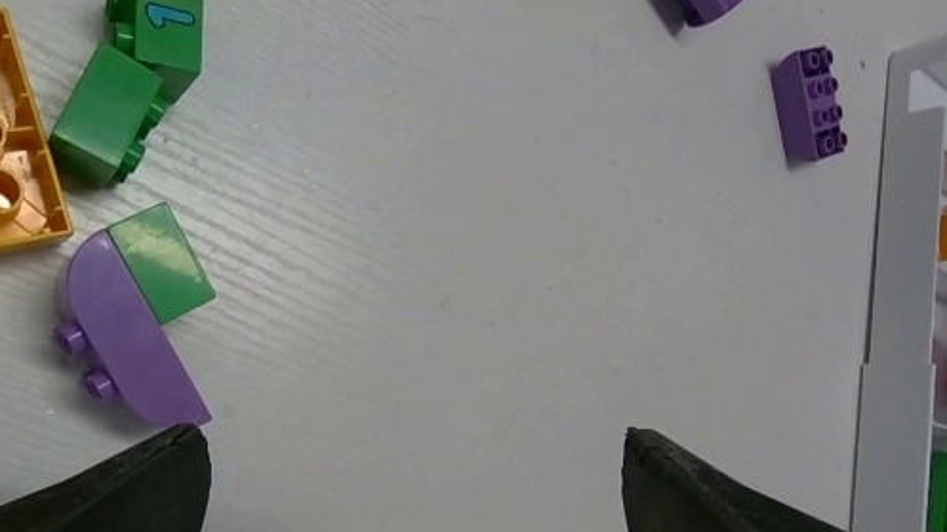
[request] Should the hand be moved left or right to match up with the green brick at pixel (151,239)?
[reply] left
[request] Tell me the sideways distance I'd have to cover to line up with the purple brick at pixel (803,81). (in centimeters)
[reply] right by 21 cm
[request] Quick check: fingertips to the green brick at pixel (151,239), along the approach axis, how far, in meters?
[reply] approximately 0.08 m
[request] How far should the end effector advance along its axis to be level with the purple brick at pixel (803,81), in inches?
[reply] approximately 12 in
